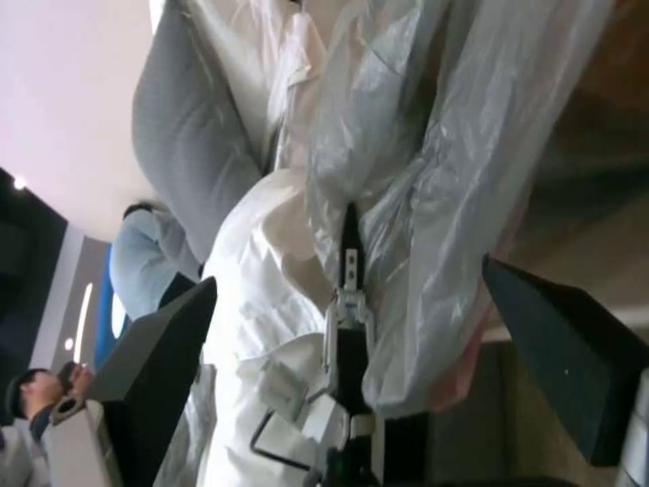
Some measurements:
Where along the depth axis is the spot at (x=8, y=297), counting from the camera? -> Around 419.5 centimeters.
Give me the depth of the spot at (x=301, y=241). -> Around 37.1 centimeters.
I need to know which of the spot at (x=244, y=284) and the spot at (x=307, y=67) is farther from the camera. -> The spot at (x=307, y=67).
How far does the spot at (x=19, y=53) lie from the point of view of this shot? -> Around 110.6 centimeters.
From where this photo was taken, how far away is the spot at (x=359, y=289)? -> Around 27.8 centimeters.
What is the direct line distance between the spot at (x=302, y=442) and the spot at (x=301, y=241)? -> Around 23.6 centimeters.
